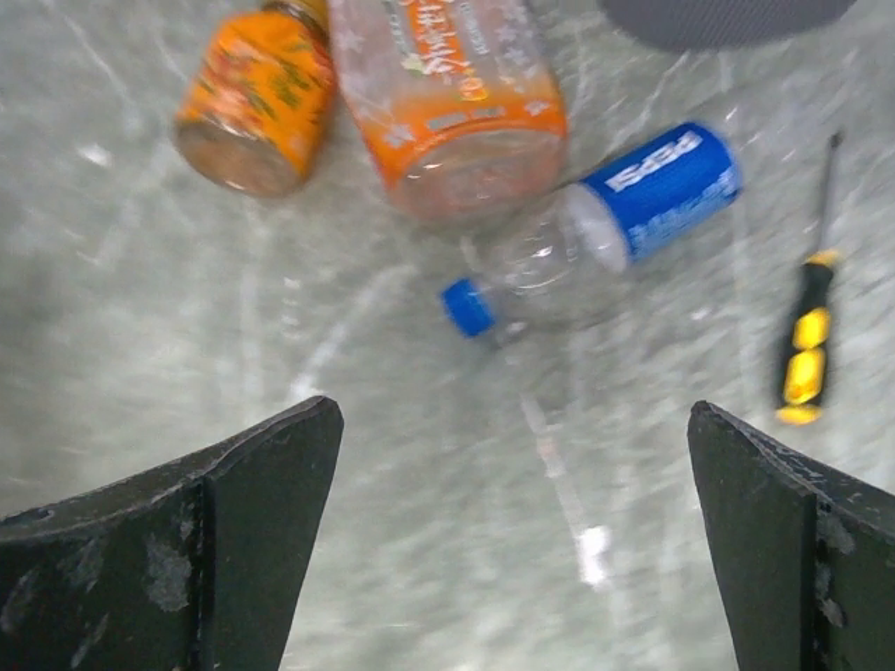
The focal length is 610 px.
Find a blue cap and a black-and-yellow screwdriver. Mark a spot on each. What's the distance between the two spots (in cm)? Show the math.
Blue cap: at (470, 315), depth ≈ 31.5 cm
Black-and-yellow screwdriver: at (803, 369), depth ≈ 33.4 cm
Gap across the image ≈ 18.5 cm
Depth gap = 33.4 - 31.5 = 1.9 cm
Distance = sqrt(gap across the image^2 + depth gap^2) = sqrt(18.5^2 + 1.9^2) = 18.6 cm
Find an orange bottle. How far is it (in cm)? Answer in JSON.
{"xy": [252, 118], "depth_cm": 29.2}
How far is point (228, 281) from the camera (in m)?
0.34
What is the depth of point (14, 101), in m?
0.34
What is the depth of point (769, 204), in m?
0.39
